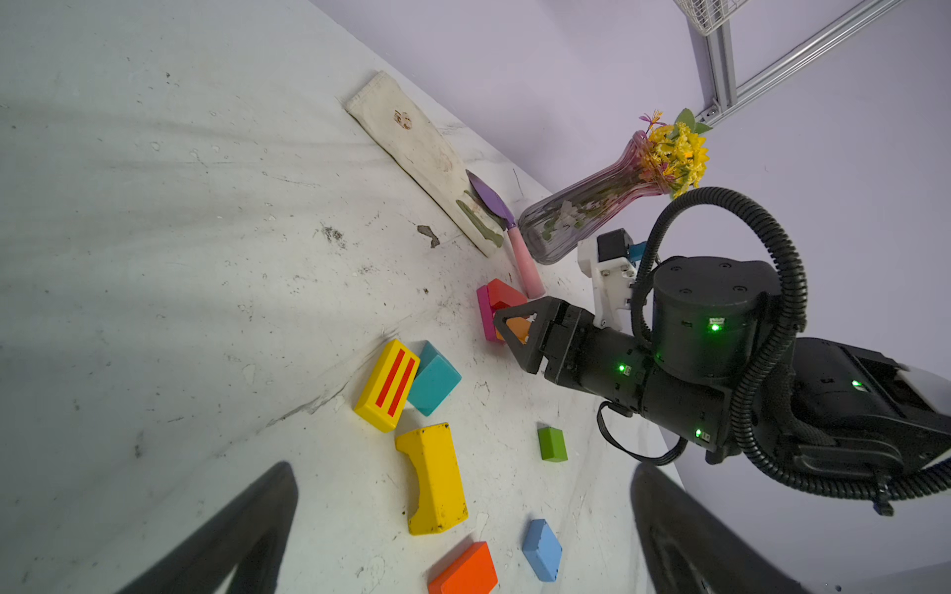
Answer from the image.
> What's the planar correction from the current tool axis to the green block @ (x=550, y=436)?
right: 9.3 centimetres, down: 20.6 centimetres
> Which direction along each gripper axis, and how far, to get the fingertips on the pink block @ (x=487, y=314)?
right: 2.7 centimetres, down: 10.5 centimetres, forward: 26.9 centimetres
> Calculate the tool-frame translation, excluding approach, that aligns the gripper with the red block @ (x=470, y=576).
right: 0.4 centimetres, down: 17.3 centimetres
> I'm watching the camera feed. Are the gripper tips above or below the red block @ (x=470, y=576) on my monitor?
above
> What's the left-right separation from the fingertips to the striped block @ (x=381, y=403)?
left: 5.6 centimetres
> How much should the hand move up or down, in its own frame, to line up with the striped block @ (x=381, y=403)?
down: 7.8 centimetres
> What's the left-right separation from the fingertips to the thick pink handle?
right: 8.7 centimetres
